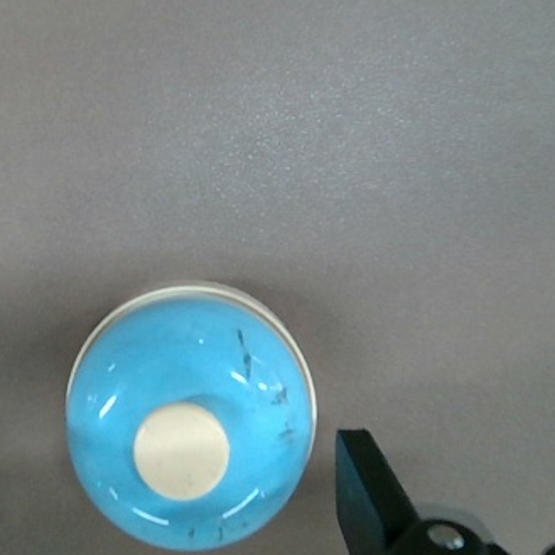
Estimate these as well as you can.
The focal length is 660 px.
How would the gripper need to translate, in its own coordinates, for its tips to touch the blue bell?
From the current fingertip position, the blue bell is reached by moving 1.2 cm right, 1.2 cm up and 2.1 cm back.
